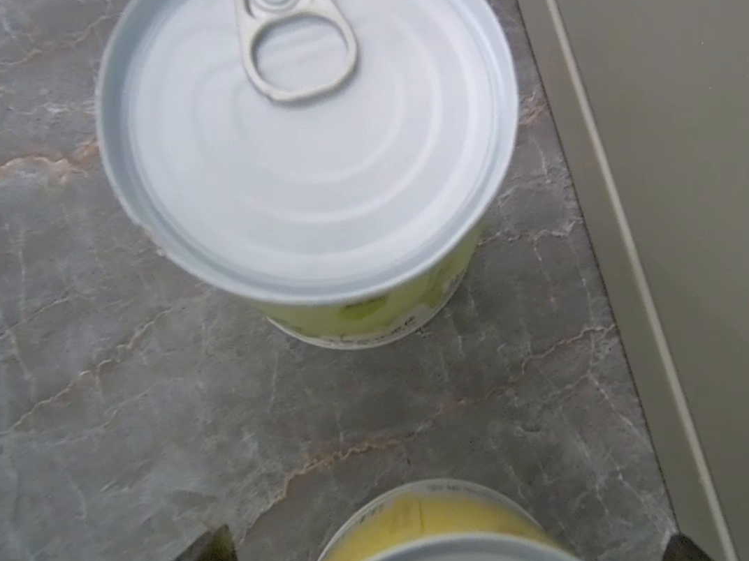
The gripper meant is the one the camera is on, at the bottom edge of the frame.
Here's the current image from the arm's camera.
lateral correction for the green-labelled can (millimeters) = left: 23
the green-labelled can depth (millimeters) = 87
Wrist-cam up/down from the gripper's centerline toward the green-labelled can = up
